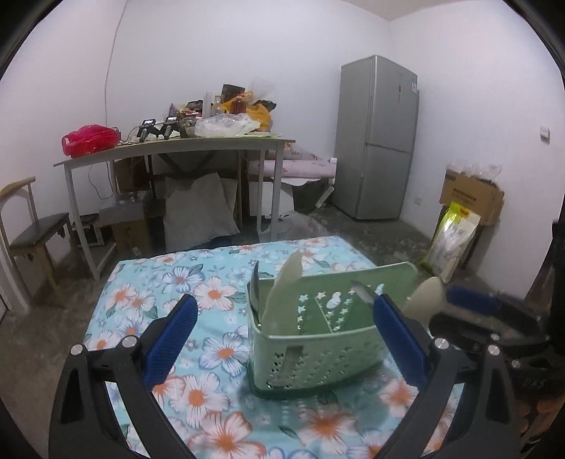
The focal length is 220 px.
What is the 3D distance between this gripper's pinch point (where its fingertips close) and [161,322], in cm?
7.3

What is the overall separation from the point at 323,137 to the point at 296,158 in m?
0.433

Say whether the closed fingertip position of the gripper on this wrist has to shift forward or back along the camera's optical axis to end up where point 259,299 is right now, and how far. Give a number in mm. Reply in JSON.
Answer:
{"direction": "forward", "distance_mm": 27}

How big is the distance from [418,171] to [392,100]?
30.26 inches

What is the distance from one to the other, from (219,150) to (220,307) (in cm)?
164.6

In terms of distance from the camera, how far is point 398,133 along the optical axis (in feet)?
5.389

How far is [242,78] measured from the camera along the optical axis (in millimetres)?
1626

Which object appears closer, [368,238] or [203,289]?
[203,289]

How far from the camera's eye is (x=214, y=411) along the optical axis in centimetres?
16.3

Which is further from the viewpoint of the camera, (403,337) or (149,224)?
(149,224)

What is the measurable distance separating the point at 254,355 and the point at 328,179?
6.850 feet

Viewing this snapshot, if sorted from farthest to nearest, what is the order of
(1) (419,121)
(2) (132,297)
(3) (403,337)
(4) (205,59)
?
(1) (419,121)
(4) (205,59)
(2) (132,297)
(3) (403,337)

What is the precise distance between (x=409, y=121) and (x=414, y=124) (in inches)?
2.99

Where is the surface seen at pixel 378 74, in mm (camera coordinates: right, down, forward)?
(815, -1391, 1328)

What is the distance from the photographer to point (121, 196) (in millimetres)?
1054

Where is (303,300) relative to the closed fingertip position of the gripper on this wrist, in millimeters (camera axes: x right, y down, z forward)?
(20, 25, 68)

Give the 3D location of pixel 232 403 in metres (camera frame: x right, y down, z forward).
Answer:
(-0.054, 0.177, 0.179)

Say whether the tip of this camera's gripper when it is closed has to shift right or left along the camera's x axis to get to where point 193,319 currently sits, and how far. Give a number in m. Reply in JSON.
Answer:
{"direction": "left", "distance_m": 0.047}

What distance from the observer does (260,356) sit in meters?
0.151

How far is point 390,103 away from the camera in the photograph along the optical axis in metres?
1.481

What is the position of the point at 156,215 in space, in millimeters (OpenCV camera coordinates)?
(-727, -130, 1095)

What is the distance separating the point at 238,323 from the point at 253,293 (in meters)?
0.152

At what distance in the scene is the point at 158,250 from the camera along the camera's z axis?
1223mm

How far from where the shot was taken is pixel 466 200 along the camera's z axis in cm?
111.4

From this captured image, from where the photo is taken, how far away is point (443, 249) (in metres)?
1.156

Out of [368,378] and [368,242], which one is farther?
[368,242]

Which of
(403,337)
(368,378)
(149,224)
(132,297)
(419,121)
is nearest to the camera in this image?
(403,337)
